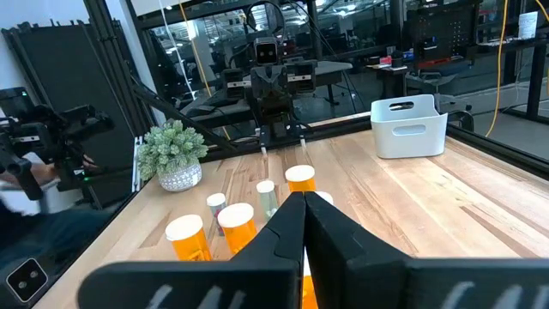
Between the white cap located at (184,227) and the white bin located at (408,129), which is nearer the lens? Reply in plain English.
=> Between the white cap located at (184,227) and the white bin located at (408,129), the nearer to the camera turns out to be the white cap.
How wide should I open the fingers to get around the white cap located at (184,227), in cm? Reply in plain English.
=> The real-world width of the white cap located at (184,227) is close to 4.5 cm.
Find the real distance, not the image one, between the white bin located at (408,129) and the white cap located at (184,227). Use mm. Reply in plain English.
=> The segment joining the white bin located at (408,129) and the white cap located at (184,227) has a length of 428 mm.
